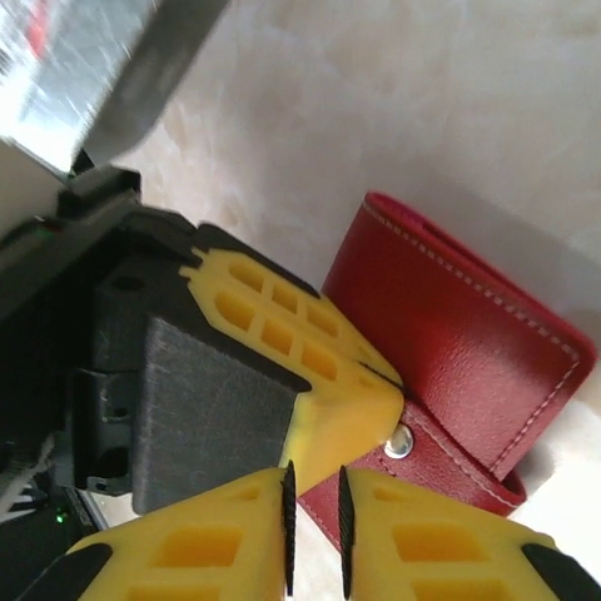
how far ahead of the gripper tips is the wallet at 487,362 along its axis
Estimated 3 cm.
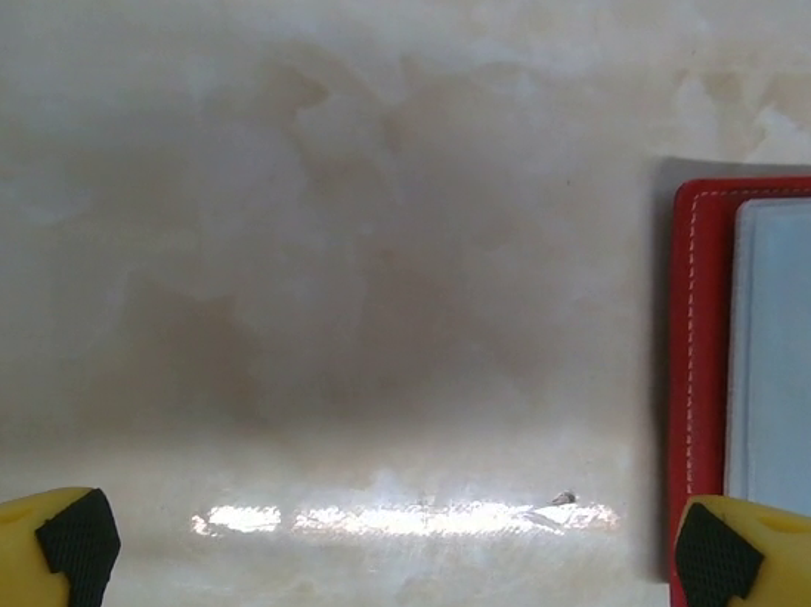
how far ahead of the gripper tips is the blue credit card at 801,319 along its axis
Estimated 5 cm.
